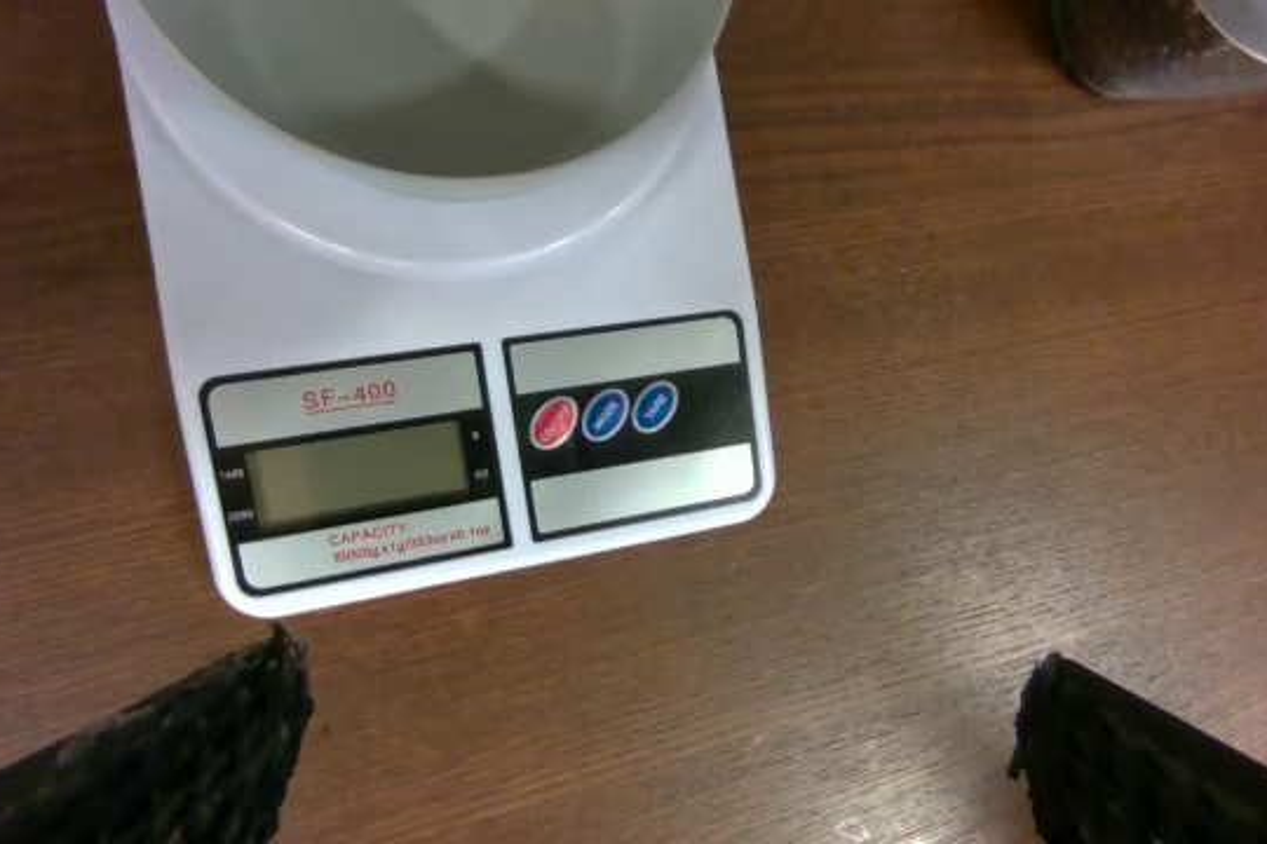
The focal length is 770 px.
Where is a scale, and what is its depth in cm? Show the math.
Pixel: (475, 409)
Edge pixels: (163, 314), (739, 216)
Apparent span = √((739 − 163)² + (314 − 216)²) = 584 px
Actual span ≈ 15.1 cm
Depth = focal length × actual span / apparent span = 770 × 15.1 / 584 = 19.9 cm
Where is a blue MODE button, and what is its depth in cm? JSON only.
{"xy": [658, 399], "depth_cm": 21.7}
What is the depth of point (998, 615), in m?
0.264
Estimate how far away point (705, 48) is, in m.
0.151
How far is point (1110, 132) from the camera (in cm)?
28.8
